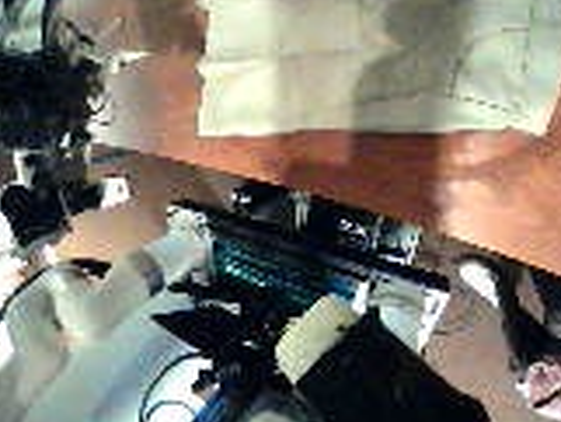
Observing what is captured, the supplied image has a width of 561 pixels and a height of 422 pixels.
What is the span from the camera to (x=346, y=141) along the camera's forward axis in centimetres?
29.0

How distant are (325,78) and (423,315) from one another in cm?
36.1

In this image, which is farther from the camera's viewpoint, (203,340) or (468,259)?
(468,259)

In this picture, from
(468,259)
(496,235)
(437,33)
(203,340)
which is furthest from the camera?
(468,259)

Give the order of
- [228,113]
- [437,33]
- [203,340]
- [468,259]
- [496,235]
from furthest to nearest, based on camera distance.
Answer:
1. [468,259]
2. [203,340]
3. [228,113]
4. [496,235]
5. [437,33]

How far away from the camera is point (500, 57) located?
163 millimetres

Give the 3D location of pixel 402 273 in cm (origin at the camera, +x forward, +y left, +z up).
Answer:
(37.1, -18.7, -9.5)

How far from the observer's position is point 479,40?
168mm

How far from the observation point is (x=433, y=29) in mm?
179

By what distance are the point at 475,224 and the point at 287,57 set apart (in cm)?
27.4

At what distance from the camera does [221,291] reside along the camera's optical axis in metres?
0.61

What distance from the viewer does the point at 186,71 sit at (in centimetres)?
37.0

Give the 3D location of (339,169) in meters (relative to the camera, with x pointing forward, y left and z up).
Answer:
(0.307, -0.070, 0.051)

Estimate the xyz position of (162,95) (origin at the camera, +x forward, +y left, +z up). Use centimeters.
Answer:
(41.3, 20.3, 19.8)

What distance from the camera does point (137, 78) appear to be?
1.415ft

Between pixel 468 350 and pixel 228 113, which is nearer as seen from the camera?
pixel 228 113

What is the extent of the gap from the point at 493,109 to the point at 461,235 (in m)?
0.14

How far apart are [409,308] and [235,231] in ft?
1.14

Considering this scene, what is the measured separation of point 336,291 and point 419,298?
0.470 ft

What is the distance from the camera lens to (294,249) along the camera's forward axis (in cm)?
45.5

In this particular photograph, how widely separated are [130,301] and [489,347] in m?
1.51

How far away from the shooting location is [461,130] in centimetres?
22.3

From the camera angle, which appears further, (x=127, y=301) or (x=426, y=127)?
(x=127, y=301)
